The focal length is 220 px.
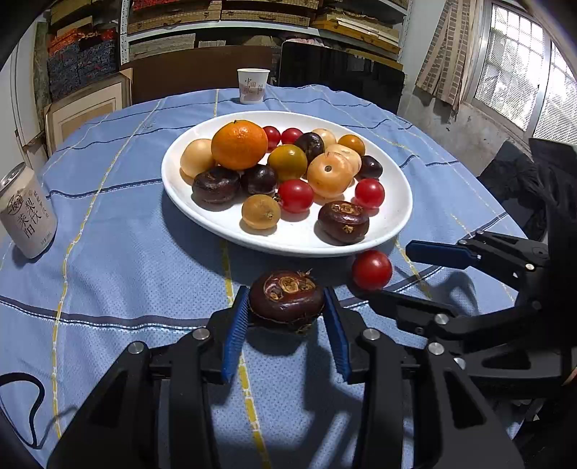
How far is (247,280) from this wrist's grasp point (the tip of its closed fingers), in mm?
34

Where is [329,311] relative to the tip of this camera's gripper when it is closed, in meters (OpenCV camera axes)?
(0.021, 0.000, -0.032)

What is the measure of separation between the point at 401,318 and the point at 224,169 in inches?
6.67

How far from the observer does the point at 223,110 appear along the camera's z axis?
388mm

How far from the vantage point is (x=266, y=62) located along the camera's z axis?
0.994m

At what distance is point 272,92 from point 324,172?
474 millimetres

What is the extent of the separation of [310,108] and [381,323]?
47.5 cm

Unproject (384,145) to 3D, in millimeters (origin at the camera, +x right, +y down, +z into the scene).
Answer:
(185, -173, 360)

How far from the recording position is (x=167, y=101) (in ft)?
1.423

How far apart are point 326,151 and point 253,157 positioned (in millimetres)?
93

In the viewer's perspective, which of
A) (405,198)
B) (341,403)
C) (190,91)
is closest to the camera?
(341,403)

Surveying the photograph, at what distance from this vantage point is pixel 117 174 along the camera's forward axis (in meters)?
0.215

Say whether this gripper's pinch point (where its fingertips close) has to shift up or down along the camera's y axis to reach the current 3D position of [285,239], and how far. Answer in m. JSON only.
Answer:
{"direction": "up", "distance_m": 0.034}

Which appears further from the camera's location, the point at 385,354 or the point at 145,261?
the point at 145,261

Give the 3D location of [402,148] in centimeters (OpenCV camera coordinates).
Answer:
(20.7, -15.8, 32.9)

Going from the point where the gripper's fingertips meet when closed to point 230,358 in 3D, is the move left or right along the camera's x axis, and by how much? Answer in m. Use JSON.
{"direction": "left", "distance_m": 0.020}

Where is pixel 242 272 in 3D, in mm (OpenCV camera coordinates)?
(-30, 24, 155)

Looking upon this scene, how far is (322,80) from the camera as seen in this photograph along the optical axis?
109.9 centimetres

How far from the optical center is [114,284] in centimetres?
12.7

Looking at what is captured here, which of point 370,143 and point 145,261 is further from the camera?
point 370,143

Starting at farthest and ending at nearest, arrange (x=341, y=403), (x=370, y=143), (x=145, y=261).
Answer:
(x=370, y=143) → (x=145, y=261) → (x=341, y=403)

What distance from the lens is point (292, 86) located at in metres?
1.089

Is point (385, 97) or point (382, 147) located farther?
point (385, 97)

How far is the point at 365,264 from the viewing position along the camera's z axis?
14.4 centimetres

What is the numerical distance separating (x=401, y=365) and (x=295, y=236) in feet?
0.408

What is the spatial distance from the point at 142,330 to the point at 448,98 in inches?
66.01

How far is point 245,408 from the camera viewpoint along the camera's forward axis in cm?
9.4
